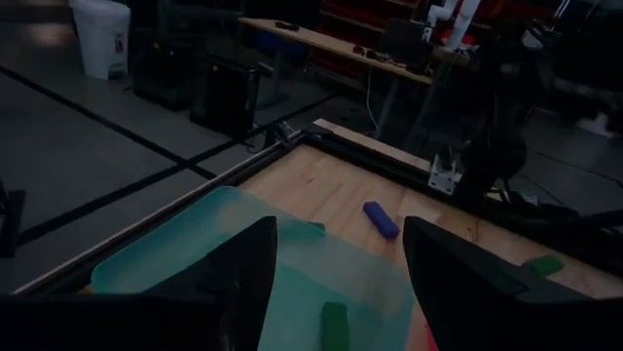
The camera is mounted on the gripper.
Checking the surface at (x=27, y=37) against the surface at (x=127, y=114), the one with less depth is the surface at (x=127, y=114).
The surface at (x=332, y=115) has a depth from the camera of 3.4 m.
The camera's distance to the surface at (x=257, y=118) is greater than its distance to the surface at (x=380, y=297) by 2.5 m.
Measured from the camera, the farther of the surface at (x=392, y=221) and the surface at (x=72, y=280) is the surface at (x=392, y=221).
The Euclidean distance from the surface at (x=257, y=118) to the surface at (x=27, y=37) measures 2.7 m.
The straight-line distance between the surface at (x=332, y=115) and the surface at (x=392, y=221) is 3.0 m.
